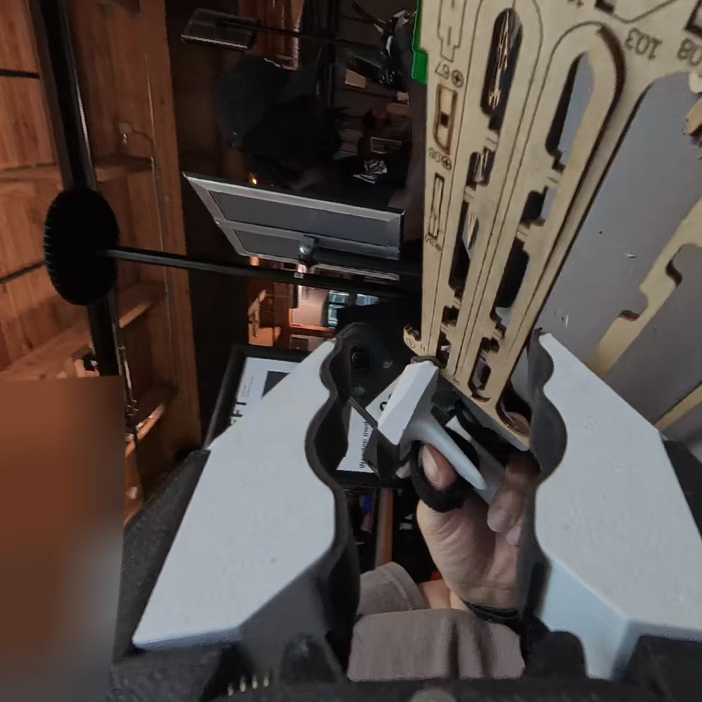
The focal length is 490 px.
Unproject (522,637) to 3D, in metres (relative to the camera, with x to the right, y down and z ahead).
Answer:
(0.102, 0.169, 0.265)

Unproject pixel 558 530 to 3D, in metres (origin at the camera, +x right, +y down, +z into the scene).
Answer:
(0.032, 0.028, 0.069)

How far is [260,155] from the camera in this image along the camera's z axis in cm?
112.0

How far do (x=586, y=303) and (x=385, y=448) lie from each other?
0.384ft

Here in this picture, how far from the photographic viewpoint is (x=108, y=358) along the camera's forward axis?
4471mm

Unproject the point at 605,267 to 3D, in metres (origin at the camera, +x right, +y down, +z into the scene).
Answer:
(0.102, -0.033, 0.182)

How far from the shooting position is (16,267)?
13.214ft

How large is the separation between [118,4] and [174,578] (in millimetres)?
5362

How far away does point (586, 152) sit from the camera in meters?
0.09

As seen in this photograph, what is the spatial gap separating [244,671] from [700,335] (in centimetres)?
12.7

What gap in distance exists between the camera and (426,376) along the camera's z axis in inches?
7.36

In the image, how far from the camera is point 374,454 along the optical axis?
0.827 ft

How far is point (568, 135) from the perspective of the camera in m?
0.23

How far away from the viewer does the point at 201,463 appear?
0.09m

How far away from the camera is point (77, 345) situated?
4.38 metres

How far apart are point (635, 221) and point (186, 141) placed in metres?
5.63

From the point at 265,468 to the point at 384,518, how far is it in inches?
95.69
